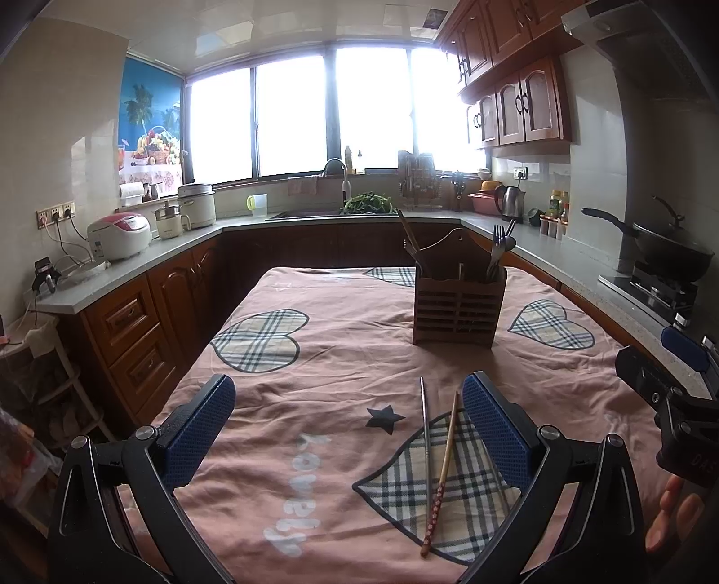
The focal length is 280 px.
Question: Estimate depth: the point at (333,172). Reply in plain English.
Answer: From the lens, the point at (333,172) is about 192.4 cm away.

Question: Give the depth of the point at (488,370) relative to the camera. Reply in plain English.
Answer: The depth of the point at (488,370) is 36.4 cm.

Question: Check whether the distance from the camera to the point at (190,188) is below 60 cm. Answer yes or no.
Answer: No.

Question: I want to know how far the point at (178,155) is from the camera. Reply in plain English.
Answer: The point at (178,155) is at a depth of 191.9 cm.

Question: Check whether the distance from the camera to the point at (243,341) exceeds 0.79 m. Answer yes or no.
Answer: No.

